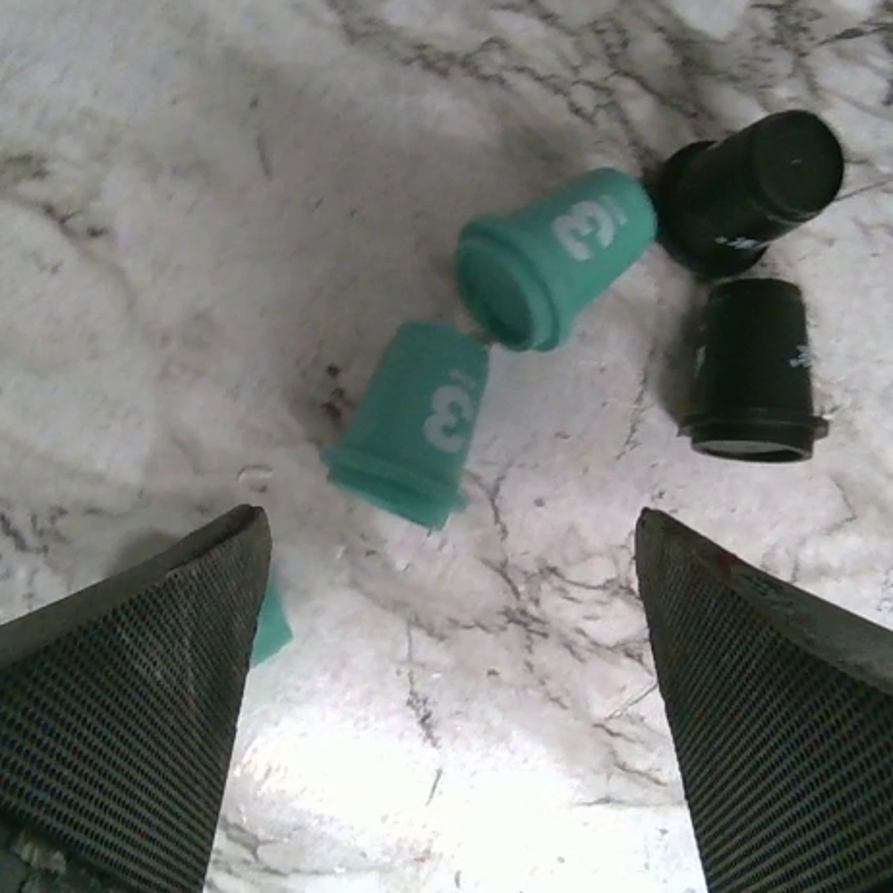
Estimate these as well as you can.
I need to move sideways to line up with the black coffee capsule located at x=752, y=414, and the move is 0.076 m right.
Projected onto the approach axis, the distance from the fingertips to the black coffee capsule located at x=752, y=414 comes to 0.036 m.
